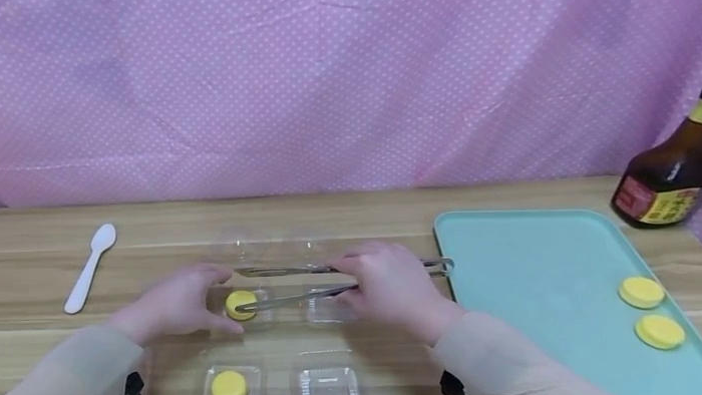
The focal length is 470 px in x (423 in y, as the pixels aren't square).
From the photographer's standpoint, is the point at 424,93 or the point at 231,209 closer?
the point at 424,93

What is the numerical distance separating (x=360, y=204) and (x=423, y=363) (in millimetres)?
289

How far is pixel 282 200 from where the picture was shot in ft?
2.374

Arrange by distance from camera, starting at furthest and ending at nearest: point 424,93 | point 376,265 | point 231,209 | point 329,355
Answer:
point 231,209
point 424,93
point 329,355
point 376,265

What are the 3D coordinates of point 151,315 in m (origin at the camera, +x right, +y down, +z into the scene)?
(-0.183, 0.122, 0.407)

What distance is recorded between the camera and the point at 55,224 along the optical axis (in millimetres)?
639

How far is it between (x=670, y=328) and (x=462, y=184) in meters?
0.305

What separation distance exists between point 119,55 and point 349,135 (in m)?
0.324

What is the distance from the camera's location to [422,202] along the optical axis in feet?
2.391

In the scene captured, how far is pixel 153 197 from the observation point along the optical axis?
0.688 m

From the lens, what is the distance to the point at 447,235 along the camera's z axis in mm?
640

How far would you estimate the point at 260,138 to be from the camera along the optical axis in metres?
0.615

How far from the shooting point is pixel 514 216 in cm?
67.0

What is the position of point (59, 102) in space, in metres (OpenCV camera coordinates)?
(-0.393, -0.144, 0.569)

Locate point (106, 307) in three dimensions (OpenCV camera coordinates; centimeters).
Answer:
(-29.9, 15.3, 53.1)

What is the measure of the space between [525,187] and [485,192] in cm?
6.0

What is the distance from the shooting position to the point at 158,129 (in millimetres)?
615

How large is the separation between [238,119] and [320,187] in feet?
0.601

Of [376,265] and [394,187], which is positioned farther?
[394,187]

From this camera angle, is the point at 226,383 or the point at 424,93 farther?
the point at 424,93

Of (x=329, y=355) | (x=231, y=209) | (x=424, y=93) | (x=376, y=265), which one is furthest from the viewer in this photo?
(x=231, y=209)

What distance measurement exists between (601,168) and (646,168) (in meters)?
0.121

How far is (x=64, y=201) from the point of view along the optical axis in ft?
2.201
